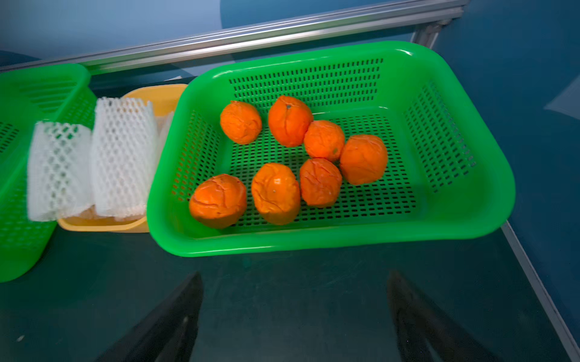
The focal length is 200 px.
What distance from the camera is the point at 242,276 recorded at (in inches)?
10.83

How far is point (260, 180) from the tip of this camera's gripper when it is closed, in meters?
0.183

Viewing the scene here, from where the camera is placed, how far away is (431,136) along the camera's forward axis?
275 mm

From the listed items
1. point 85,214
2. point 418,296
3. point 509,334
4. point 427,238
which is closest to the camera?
point 418,296

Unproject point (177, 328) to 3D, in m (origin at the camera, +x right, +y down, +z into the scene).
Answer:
(-0.044, 0.058, 0.080)

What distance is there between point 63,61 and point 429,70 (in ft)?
2.354

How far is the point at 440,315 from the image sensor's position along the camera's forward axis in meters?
0.068

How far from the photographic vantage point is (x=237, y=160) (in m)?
0.354

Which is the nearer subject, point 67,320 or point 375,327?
point 375,327

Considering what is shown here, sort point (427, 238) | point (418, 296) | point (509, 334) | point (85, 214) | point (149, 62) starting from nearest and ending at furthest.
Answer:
point (418, 296) → point (427, 238) → point (509, 334) → point (85, 214) → point (149, 62)

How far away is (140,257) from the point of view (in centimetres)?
30.4

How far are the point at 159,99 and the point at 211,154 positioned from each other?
0.177 meters

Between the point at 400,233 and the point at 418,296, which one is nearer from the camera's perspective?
the point at 418,296

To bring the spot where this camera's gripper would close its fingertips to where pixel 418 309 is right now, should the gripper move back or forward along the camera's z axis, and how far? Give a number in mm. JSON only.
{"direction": "back", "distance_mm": 20}

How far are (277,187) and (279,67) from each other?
6.88 inches

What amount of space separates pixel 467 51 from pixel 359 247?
1.109 feet

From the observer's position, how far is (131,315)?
269 mm

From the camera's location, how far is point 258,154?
0.356 m

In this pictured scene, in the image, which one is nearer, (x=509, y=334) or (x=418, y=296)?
(x=418, y=296)

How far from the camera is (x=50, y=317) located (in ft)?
0.915

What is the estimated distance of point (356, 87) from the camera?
33.5 centimetres

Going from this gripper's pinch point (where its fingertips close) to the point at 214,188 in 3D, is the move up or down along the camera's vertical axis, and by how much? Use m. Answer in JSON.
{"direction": "up", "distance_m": 0.029}

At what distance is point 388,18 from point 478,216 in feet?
1.117

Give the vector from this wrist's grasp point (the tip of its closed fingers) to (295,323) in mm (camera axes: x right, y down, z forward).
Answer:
(6, 120, 148)

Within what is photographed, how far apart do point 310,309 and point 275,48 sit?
0.425 metres

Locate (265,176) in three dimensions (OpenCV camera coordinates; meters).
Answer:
(-0.033, 0.007, 0.270)

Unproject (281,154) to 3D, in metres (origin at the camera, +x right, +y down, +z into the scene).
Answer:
(-0.015, -0.026, 0.348)
